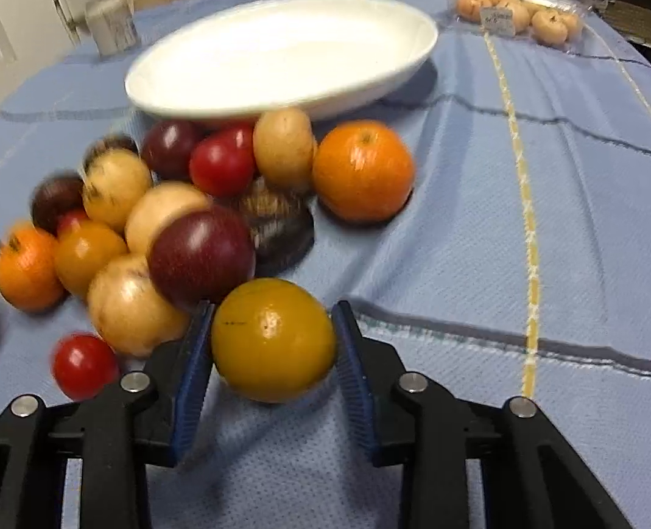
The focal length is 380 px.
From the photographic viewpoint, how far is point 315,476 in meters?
0.117

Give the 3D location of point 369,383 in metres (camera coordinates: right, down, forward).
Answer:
(0.011, 0.027, 0.083)

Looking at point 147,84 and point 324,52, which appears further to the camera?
point 324,52

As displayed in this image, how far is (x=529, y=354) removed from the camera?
0.444 ft

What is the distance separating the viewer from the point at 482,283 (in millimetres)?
157

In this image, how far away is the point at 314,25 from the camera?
1.071ft

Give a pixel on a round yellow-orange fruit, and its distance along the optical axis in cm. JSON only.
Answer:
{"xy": [273, 350], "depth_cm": 9.8}

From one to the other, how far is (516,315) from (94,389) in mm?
175

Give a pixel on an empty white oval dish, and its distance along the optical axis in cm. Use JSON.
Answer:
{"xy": [278, 55], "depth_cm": 30.1}

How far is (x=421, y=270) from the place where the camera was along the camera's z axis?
0.537 feet

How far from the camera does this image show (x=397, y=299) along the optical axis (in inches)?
6.16

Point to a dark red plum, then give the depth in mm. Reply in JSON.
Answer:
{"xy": [200, 256], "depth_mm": 121}

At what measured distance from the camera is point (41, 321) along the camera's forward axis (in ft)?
0.534

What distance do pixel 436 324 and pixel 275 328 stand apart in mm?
78

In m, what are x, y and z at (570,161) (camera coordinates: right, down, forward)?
(0.157, -0.057, 0.192)

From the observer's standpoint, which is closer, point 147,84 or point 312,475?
point 312,475

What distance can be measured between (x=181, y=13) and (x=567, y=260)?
632 mm

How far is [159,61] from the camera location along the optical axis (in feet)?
0.932

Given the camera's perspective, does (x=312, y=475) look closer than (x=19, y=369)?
Yes

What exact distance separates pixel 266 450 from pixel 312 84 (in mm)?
243
